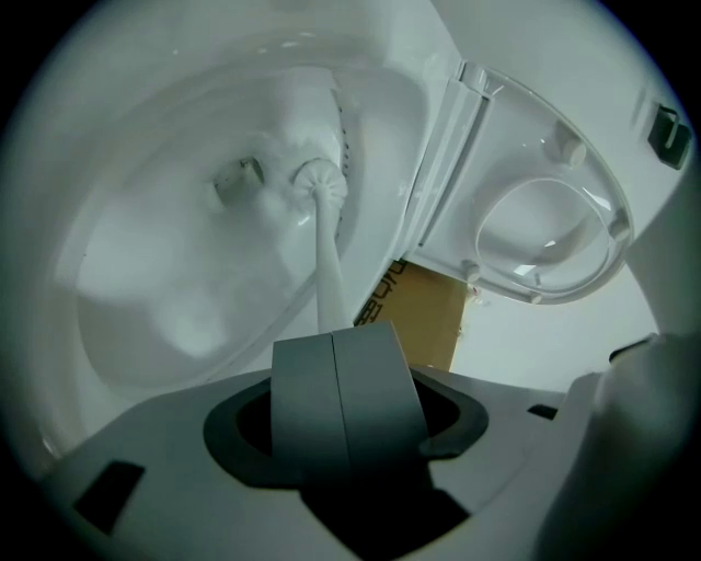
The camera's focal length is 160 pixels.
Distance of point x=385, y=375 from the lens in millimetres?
67 millimeters
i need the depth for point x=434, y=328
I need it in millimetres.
359 millimeters
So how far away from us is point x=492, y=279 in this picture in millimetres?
349 millimeters
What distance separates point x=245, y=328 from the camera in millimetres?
242 millimeters
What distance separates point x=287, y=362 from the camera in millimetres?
74 millimeters
